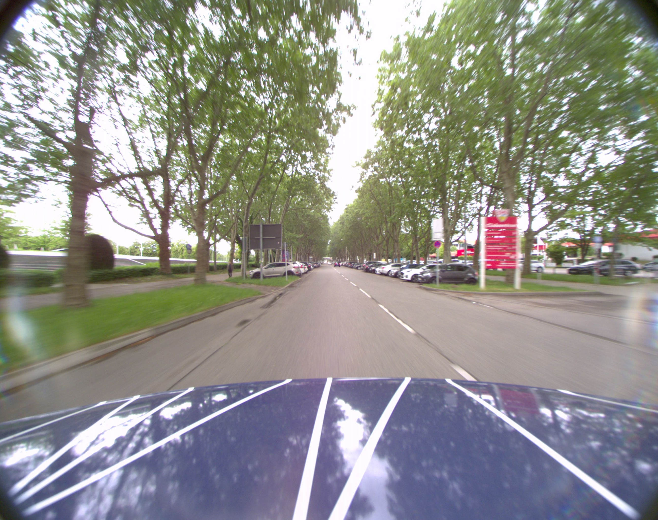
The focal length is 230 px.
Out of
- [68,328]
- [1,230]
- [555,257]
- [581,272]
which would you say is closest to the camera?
[68,328]

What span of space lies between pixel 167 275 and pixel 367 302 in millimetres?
19415

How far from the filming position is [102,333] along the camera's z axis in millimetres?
4481

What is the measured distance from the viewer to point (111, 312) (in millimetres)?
6088

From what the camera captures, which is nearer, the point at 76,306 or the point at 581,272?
the point at 76,306

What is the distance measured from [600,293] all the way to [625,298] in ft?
4.88

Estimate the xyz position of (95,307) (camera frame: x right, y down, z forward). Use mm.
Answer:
(-7739, 1476, 7623)

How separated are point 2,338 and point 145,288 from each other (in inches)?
440

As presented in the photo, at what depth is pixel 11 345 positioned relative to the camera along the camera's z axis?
13.8 feet

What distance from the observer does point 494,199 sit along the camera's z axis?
31.9m

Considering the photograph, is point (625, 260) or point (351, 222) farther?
point (351, 222)

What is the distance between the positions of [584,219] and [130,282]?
57.9 meters

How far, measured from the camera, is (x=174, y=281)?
18836 mm

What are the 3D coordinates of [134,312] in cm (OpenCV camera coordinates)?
(-577, 146, 682)

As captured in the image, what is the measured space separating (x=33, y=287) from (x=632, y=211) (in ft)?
121

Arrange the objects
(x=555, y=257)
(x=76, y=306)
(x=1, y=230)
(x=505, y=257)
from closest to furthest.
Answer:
(x=76, y=306)
(x=505, y=257)
(x=1, y=230)
(x=555, y=257)

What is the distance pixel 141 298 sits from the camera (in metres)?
9.55

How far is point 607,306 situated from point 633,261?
40.0 metres

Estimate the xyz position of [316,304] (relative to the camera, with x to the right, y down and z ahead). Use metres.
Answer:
(-0.54, 1.62, 9.07)

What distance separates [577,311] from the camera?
767 centimetres

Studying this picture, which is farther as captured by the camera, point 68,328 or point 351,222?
point 351,222

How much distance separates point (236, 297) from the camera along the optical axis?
9.17 meters

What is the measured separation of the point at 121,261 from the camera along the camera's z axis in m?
28.9
